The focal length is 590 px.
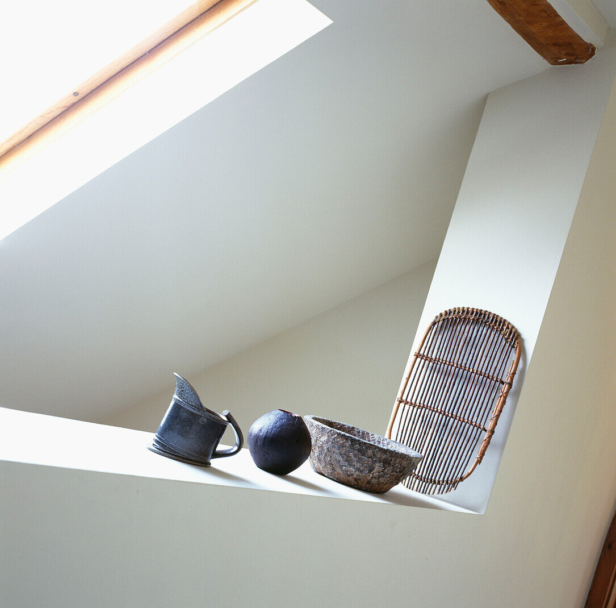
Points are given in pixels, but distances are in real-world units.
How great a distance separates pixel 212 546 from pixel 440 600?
0.86 m

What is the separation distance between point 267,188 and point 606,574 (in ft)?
7.31

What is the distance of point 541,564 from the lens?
77.7 inches

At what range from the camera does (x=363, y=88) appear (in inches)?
79.6

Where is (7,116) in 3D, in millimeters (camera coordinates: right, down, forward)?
(-895, -558, 1766)

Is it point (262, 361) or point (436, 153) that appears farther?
point (262, 361)

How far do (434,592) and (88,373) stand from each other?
194 centimetres

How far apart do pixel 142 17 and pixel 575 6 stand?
1.26m

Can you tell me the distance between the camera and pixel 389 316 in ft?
11.7

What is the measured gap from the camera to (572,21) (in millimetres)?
1757

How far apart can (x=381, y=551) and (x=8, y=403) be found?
205 cm

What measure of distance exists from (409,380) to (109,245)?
1.19 m

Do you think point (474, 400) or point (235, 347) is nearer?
point (474, 400)

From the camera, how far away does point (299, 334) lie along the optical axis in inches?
142

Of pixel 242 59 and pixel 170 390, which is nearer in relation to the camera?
pixel 242 59

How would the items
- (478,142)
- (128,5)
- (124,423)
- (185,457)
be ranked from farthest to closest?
(124,423) → (478,142) → (128,5) → (185,457)

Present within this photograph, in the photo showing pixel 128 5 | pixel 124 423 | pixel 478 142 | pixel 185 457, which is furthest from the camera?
pixel 124 423

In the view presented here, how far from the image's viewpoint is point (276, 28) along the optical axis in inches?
71.2

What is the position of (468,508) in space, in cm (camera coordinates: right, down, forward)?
(45, 58, 167)

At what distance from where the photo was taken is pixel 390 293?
11.8 ft

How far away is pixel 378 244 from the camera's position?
3062 millimetres

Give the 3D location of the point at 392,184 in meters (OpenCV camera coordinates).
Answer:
(0.37, -0.52, 2.58)

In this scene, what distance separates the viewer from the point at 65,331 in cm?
250
